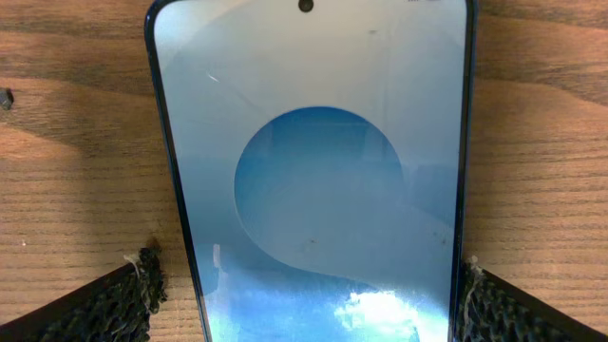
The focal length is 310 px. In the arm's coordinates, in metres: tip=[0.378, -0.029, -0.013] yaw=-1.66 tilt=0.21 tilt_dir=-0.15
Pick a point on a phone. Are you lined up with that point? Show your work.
Phone: pixel (313, 88)
Going straight down, the gripper lands at: (303, 280)
Gap right in the image ≈ 0.002 m
Gap up in the image ≈ 0.057 m
Image right, in the arm's axes = (cos(yaw), sin(yaw)) = (cos(-1.66), sin(-1.66)) = (-0.089, -0.996)
Image up, in the arm's axes = (-sin(yaw), cos(yaw)) = (0.996, -0.089)
Move = gap right · image right + gap up · image up = 0.002 · (-0.089, -0.996) + 0.057 · (0.996, -0.089) = (0.057, -0.007) m
Target = tip + move = (0.378, -0.029) + (0.057, -0.007) = (0.435, -0.036) m
Length of the move = √(0.057² + (-0.007)²) = 0.057 m
Lined up (within 0.02 m)? 0.057 ≥ 0.02, so no
